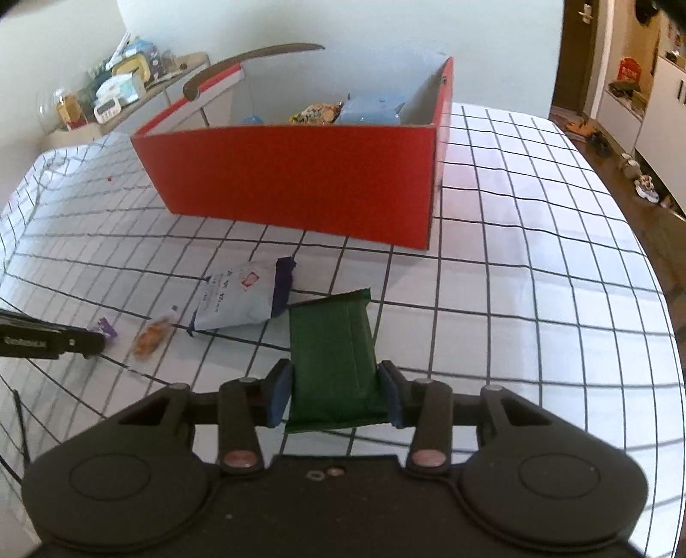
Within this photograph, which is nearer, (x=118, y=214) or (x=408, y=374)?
(x=408, y=374)

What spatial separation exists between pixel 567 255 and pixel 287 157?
245 mm

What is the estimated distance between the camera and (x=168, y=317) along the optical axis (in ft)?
0.785

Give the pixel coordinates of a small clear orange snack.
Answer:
(150,338)

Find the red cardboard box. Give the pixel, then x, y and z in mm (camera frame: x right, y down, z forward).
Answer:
(299, 184), at (-28, -79, 225)

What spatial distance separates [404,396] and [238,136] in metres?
0.197

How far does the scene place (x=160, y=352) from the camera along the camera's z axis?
22.1 centimetres

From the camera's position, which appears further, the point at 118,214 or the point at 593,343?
the point at 118,214

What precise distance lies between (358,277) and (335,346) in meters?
0.100

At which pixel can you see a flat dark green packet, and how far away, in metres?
[330, 343], 0.149 metres

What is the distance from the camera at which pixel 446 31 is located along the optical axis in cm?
73.8

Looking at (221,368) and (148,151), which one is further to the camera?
(148,151)

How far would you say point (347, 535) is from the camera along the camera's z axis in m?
0.039

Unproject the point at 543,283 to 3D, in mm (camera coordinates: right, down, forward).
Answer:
(163, -7, 214)

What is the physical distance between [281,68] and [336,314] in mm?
360

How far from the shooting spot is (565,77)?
1.695 m

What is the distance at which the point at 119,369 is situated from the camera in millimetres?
215

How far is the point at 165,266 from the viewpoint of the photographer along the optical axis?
0.275 meters

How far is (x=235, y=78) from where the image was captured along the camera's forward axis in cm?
34.0

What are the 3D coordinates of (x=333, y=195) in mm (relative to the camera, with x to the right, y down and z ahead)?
(-3, -70, 225)
